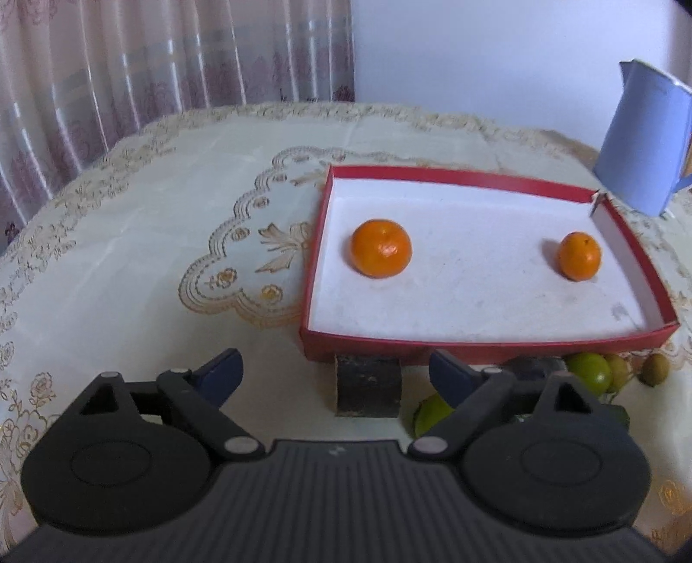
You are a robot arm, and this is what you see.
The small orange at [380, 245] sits 0.217 m from the camera.
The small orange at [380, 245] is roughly 0.044 m across.
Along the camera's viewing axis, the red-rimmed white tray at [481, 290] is 0.224 m out.
